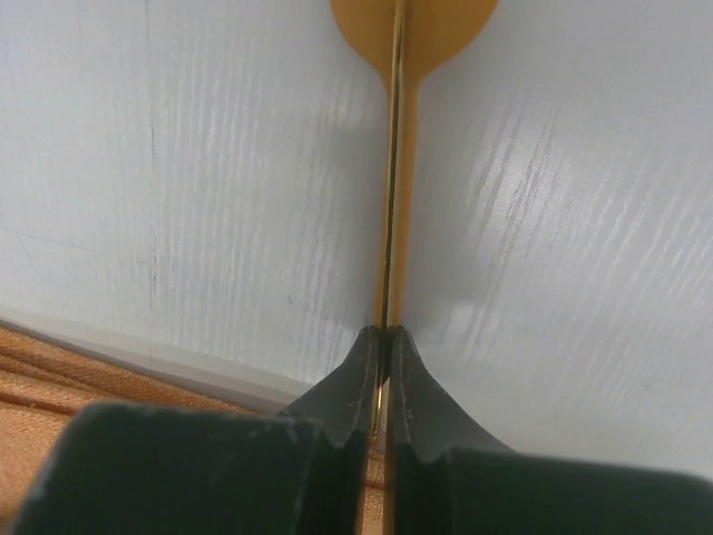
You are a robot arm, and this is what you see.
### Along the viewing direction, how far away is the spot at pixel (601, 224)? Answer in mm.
roughly 128 mm

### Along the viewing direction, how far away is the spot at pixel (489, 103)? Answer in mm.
roughly 114 mm

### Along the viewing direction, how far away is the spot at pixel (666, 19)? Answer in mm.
roughly 104 mm

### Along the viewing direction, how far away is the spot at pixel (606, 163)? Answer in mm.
roughly 120 mm

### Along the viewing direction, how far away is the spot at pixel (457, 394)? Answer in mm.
roughly 160 mm

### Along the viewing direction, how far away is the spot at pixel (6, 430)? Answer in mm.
roughly 173 mm

